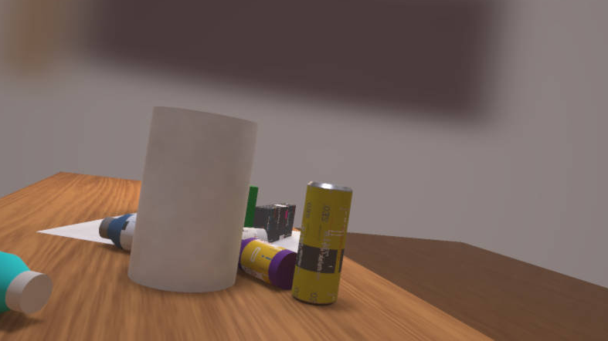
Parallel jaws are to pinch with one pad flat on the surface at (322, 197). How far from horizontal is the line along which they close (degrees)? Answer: 0
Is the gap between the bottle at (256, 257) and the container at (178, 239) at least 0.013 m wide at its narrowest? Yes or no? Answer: no
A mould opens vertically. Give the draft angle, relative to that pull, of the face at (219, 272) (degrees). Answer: 0
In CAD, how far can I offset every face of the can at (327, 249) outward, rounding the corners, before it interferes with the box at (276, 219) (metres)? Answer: 0.263
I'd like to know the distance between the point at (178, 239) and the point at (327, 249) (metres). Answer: 0.160
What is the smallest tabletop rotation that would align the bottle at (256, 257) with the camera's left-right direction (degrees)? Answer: 47
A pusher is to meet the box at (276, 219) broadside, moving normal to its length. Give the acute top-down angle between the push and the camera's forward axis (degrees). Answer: 73
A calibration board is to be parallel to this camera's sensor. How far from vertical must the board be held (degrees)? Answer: 1
